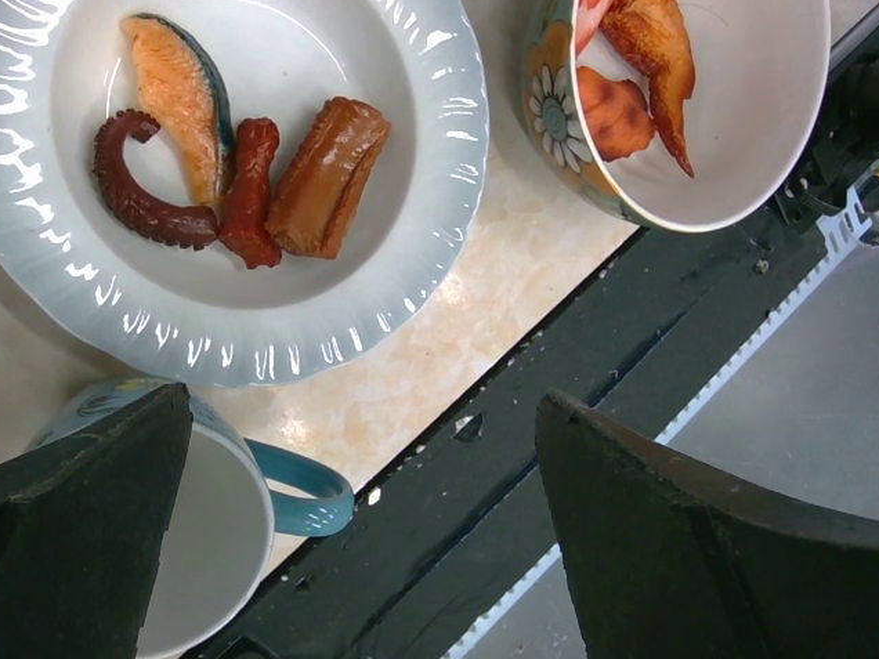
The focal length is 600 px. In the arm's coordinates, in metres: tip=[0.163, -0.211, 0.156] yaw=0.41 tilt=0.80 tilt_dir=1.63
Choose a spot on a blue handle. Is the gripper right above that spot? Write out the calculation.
Blue handle: at (308, 517)
Going straight down, the gripper lands at: (270, 340)
Gap right in the image: about 0.004 m
Gap up in the image: about -0.057 m
Image right, in the arm's axes = (cos(yaw), sin(yaw)) = (cos(0.41), sin(0.41)) = (0.917, 0.399)
Image up, in the arm's axes = (-sin(yaw), cos(yaw)) = (-0.399, 0.917)
Move = gap right * image right + gap up * image up = 0.004 * (0.917, 0.399) + (-0.057) * (-0.399, 0.917) = (0.026, -0.051) m
Target = tip + move = (0.163, -0.211) + (0.026, -0.051) = (0.189, -0.262) m
Length of the move = sqrt(0.026^2 + (-0.051)^2) = 0.057 m
Lined up (within 0.02 m)? 0.057 >= 0.02, so no
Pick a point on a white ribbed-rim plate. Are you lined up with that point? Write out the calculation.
White ribbed-rim plate: at (206, 321)
Going straight down, the gripper lands at: (270, 340)
Gap right in the image: about -0.026 m
Gap up in the image: about 0.009 m
Image right, in the arm's axes = (cos(yaw), sin(yaw)) = (cos(0.41), sin(0.41)) = (0.917, 0.399)
Image up, in the arm's axes = (-sin(yaw), cos(yaw)) = (-0.399, 0.917)
Move = gap right * image right + gap up * image up = -0.026 * (0.917, 0.399) + 0.009 * (-0.399, 0.917) = (-0.027, -0.002) m
Target = tip + move = (0.163, -0.211) + (-0.027, -0.002) = (0.136, -0.213) m
Length of the move = sqrt((-0.027)^2 + (-0.002)^2) = 0.027 m
Lined up (within 0.02 m)? 0.027 >= 0.02, so no
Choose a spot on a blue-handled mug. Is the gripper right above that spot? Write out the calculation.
Blue-handled mug: at (231, 514)
Going straight down, the gripper lands at: (270, 340)
Gap right in the image: about -0.025 m
Gap up in the image: about -0.048 m
Image right, in the arm's axes = (cos(yaw), sin(yaw)) = (cos(0.41), sin(0.41)) = (0.917, 0.399)
Image up, in the arm's axes = (-sin(yaw), cos(yaw)) = (-0.399, 0.917)
Move = gap right * image right + gap up * image up = -0.025 * (0.917, 0.399) + (-0.048) * (-0.399, 0.917) = (-0.004, -0.054) m
Target = tip + move = (0.163, -0.211) + (-0.004, -0.054) = (0.159, -0.265) m
Length of the move = sqrt((-0.004)^2 + (-0.054)^2) = 0.054 m
Lined up (within 0.02 m)? 0.054 >= 0.02, so no
